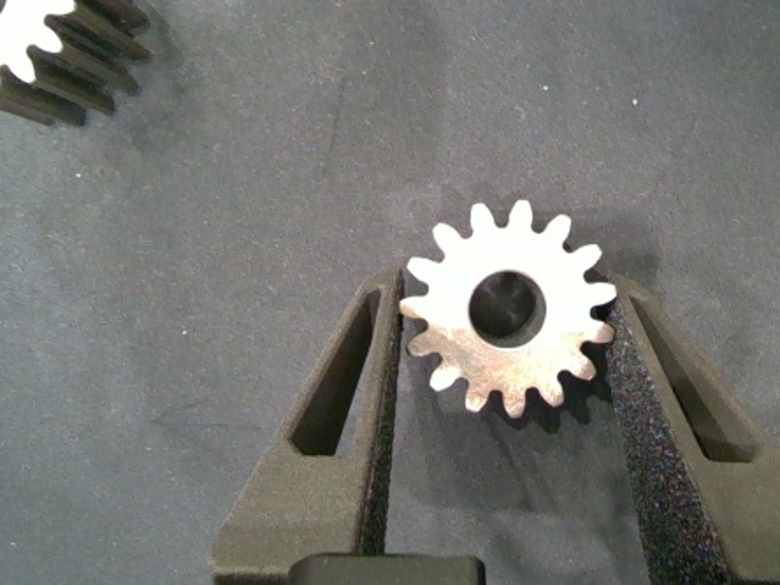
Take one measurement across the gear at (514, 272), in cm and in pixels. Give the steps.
Physical size: about 3.8 cm
Edges: (495, 389), (526, 200)
Apparent size = sqrt((526 - 495)^2 + (389 - 200)^2) = 192 px
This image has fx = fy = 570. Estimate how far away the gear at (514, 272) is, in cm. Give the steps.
Distance = focal length * physical size / apparent size = 570 * 3.8 / 192 = 11.3 cm
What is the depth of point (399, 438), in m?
0.139
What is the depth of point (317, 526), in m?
0.068
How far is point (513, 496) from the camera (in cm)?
13.9
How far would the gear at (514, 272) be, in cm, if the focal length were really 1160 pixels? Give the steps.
Distance = focal length * physical size / apparent size = 1160 * 3.8 / 192 = 23.0 cm
